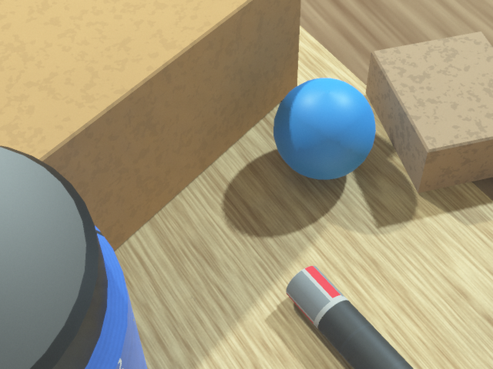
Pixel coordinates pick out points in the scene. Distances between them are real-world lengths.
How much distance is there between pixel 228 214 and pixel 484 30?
0.167m

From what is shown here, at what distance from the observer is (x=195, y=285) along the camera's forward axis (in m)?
0.277

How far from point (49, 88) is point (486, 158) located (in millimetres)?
166

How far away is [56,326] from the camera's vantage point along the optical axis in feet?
0.431

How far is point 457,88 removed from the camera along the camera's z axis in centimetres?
30.5

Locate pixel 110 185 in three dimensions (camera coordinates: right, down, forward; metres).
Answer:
(-0.047, 0.000, 0.264)

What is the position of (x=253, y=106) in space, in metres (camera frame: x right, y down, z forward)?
(0.003, -0.033, 0.319)

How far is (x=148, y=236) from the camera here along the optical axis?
11.49 inches

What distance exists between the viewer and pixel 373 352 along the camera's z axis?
0.243 meters

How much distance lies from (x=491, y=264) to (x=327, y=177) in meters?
0.068

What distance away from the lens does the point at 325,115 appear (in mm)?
280

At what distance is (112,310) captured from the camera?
153mm

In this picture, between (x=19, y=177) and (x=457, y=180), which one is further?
(x=457, y=180)

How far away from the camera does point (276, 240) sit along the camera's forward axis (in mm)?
290

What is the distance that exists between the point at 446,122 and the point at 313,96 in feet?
0.176

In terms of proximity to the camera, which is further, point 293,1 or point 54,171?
point 293,1

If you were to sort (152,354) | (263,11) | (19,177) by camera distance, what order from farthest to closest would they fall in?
1. (263,11)
2. (152,354)
3. (19,177)

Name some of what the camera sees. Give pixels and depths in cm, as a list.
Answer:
- battery (342, 322): 25.0 cm
